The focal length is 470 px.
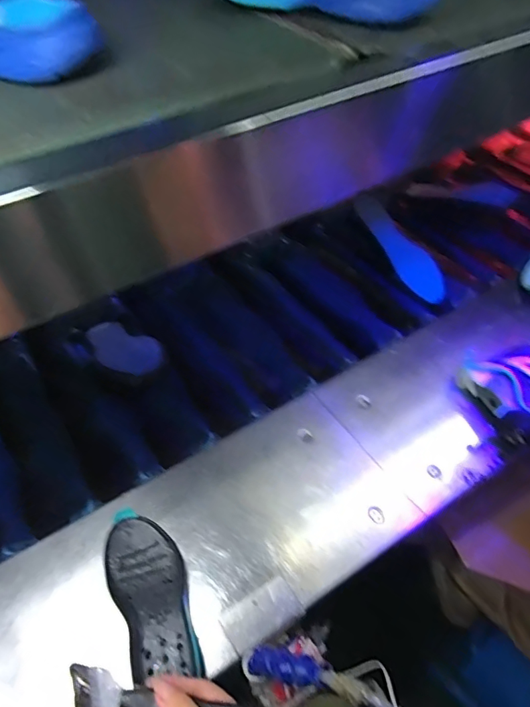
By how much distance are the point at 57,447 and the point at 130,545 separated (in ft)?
0.809

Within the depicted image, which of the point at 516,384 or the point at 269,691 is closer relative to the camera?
the point at 269,691

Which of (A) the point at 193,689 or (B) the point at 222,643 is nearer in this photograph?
(A) the point at 193,689

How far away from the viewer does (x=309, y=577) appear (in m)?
0.545

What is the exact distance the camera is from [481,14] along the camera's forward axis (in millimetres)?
514

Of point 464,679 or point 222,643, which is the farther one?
point 464,679

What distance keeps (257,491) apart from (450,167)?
42.12 inches

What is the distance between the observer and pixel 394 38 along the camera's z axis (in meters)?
0.496

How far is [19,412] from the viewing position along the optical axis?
0.745m

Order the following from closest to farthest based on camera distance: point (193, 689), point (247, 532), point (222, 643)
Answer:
point (193, 689), point (222, 643), point (247, 532)

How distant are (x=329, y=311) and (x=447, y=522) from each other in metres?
0.408

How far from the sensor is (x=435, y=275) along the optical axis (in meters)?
0.972

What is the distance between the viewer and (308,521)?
588 millimetres

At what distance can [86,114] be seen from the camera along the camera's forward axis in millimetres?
370

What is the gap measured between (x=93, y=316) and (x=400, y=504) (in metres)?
0.606

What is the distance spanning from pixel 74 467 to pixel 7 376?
0.227 m

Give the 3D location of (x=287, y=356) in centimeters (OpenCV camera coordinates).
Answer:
(4.1, 0.8, 89.6)

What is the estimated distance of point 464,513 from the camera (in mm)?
737

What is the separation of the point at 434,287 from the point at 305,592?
2.102 ft

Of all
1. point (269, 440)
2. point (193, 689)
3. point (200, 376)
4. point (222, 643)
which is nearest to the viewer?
point (193, 689)

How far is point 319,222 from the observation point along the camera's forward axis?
42.27 inches

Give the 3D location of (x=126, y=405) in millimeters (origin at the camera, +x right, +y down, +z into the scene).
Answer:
(-210, 80, 703)

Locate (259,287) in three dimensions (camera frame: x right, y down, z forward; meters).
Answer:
(-0.011, -0.121, 0.897)
